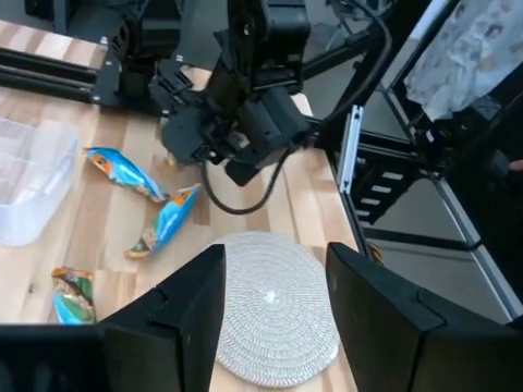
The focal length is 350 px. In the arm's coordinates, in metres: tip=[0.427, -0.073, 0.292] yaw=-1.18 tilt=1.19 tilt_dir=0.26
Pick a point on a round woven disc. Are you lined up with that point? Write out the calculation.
Round woven disc: pixel (279, 335)
Spot straight below the gripper: below the picture
Gap right in the picture ≈ 0.116 m
Gap up in the picture ≈ 0.122 m
Picture right, in the arm's axes = (cos(yaw), sin(yaw)) = (cos(-1.18), sin(-1.18)) = (0.381, -0.925)
Picture up, in the arm's axes = (-sin(yaw), cos(yaw)) = (0.925, 0.381)
Move = gap right * picture right + gap up * picture up = 0.116 * (0.381, -0.925) + 0.122 * (0.925, 0.381) = (0.157, -0.061) m
Target = tip + move = (0.427, -0.073) + (0.157, -0.061) = (0.584, -0.134) m
Distance to move = sqrt(0.157^2 + (-0.061)^2) = 0.168 m
Lined up (within 0.02 m)? 0.168 >= 0.02, so no
